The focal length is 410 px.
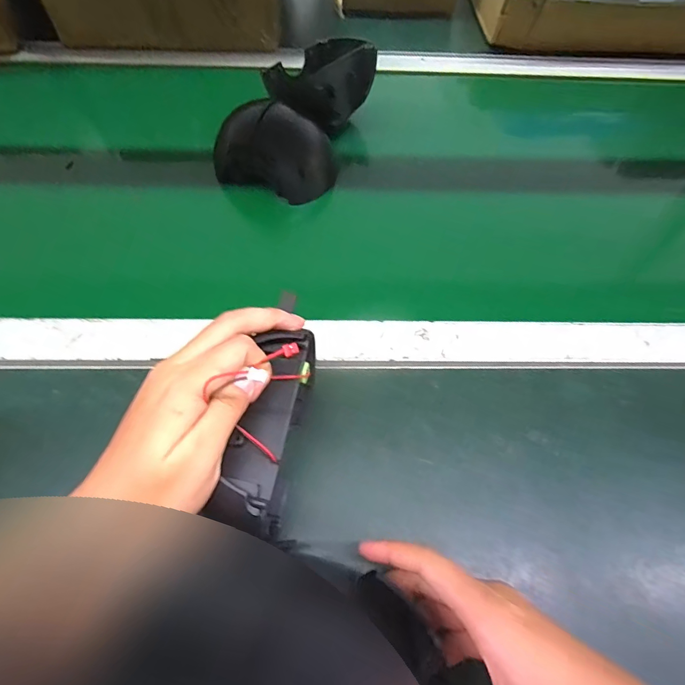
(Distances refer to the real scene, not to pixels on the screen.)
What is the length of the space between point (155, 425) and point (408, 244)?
1.781 ft

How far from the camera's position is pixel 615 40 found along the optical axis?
1.890 feet

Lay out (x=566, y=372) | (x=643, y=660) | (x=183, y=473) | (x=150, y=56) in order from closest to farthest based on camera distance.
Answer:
(x=183, y=473) < (x=643, y=660) < (x=566, y=372) < (x=150, y=56)

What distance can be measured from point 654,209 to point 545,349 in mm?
382

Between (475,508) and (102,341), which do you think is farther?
(102,341)

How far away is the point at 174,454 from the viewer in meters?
0.189

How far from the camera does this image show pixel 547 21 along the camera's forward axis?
559 mm

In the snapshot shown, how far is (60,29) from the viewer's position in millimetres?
550

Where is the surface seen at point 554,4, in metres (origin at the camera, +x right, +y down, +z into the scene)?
(0.279, -0.445, 0.541)

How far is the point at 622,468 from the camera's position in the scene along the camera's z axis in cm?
30.6

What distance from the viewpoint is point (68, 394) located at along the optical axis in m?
0.330

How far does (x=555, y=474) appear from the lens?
11.78 inches

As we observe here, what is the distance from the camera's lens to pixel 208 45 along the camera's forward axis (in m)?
0.580

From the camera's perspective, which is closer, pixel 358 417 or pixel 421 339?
pixel 358 417

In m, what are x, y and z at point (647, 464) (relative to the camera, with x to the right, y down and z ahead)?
(0.229, 0.091, 0.309)

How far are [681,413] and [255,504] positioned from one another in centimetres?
34.1

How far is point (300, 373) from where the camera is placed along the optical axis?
26.3 centimetres

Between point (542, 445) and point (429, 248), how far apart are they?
1.375 ft

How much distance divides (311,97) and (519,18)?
327mm

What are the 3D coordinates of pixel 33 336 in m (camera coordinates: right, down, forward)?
(-0.258, -0.005, 0.343)

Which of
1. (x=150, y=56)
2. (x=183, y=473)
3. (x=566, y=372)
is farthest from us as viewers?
(x=150, y=56)

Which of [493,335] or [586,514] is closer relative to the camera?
[586,514]

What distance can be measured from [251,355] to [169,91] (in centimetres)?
60.8
